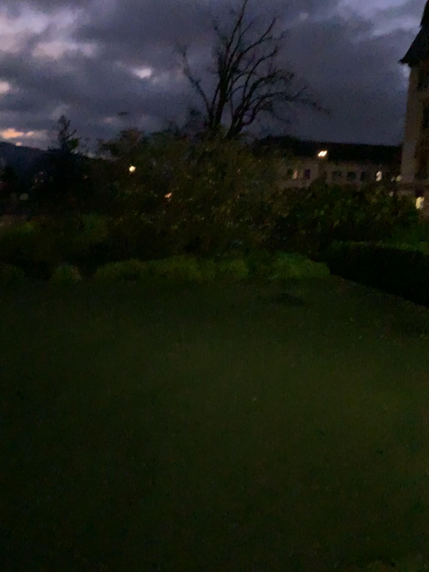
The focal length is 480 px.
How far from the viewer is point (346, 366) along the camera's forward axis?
4.26m

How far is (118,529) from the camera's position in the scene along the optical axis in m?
2.14

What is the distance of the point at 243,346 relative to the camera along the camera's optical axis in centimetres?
470

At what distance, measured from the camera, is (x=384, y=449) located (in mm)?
2857

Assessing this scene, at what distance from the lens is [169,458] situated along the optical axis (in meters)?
2.69

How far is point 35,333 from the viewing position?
4691 mm

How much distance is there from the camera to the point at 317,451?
280 cm

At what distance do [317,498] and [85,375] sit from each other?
211cm

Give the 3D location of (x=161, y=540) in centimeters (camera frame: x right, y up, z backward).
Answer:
(-23, -115, -210)

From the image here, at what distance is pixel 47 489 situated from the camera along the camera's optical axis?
2.40 metres

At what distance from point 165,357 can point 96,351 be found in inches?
25.2

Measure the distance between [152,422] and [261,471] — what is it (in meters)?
0.85

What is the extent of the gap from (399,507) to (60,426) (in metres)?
2.01

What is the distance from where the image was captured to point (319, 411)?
3338 millimetres

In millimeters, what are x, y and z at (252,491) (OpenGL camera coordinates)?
(197, -1075, -2418)

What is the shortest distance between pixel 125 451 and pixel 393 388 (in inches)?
86.1

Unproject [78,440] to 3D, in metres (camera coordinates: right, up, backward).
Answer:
(-0.81, -0.96, -2.86)
